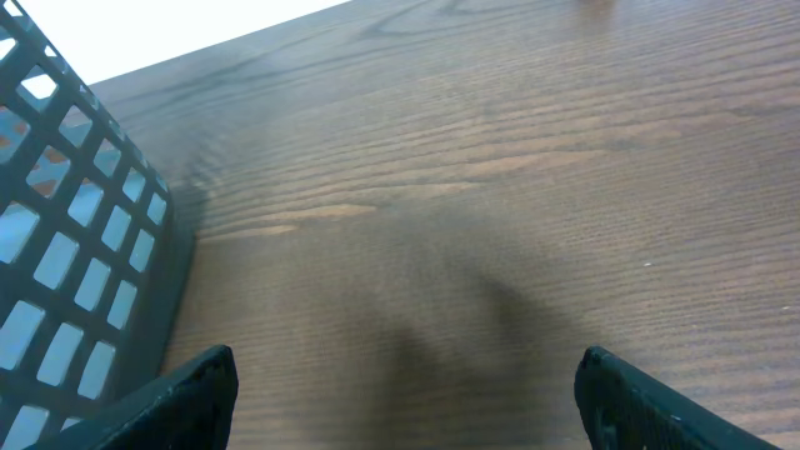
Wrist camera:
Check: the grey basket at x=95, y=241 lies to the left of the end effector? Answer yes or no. Yes.
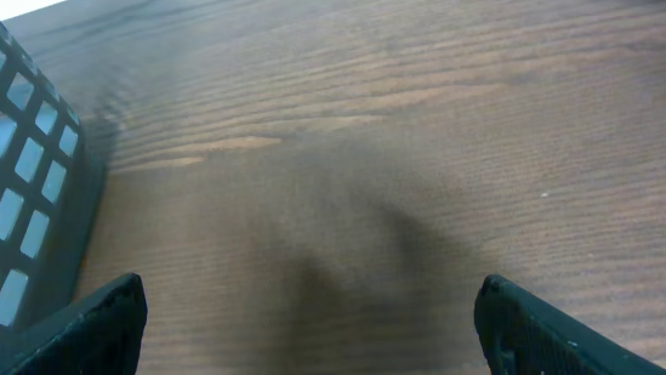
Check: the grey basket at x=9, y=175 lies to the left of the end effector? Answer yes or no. Yes.
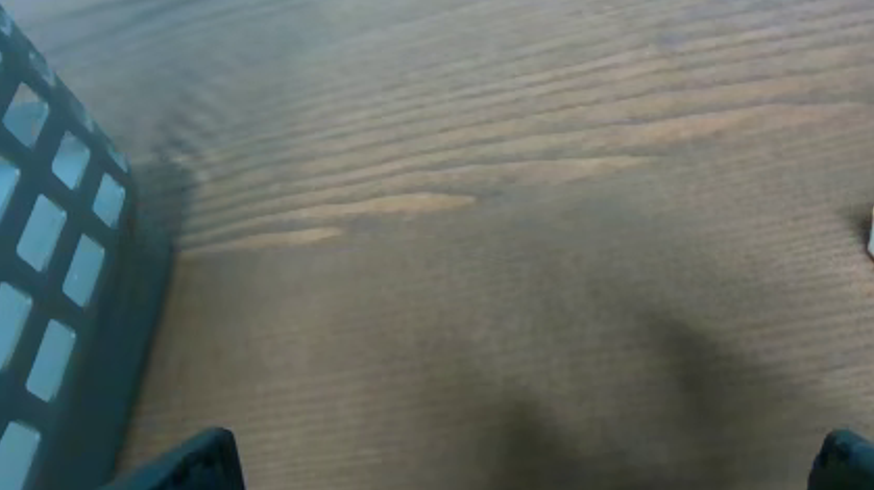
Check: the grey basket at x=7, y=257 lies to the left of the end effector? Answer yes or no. Yes.
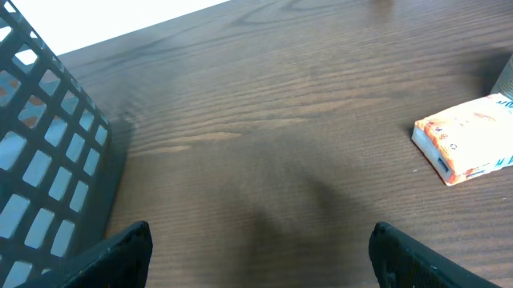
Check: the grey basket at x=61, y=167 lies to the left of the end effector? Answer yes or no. Yes.
